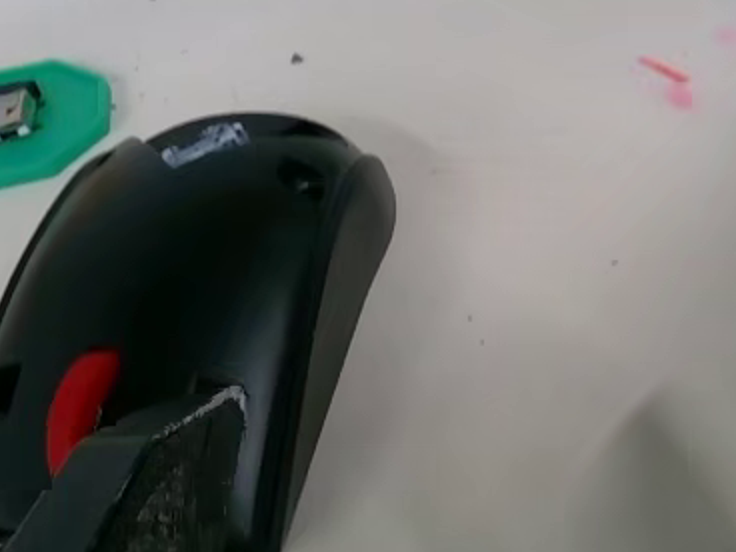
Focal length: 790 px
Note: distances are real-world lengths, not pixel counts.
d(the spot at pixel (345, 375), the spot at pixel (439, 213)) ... 44 mm
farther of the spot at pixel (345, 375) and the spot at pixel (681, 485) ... The spot at pixel (345, 375)
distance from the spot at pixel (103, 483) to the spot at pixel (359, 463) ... 70 mm
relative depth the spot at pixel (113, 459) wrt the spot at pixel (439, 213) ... -99 mm
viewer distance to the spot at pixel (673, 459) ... 123 mm
